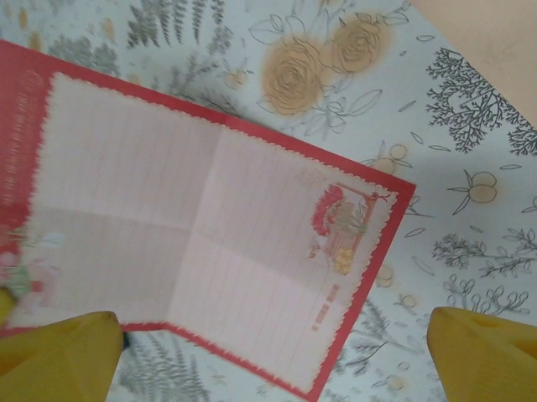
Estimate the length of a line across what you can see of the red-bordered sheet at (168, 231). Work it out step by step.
True size ≈ 18.0 cm
Edge pixels: (136, 330), (209, 109)
Size in pixels = √((209 - 136)² + (330 - 109)²) = 233 px
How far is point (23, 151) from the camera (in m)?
0.176
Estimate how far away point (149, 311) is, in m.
0.259
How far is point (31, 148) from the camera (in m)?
0.177
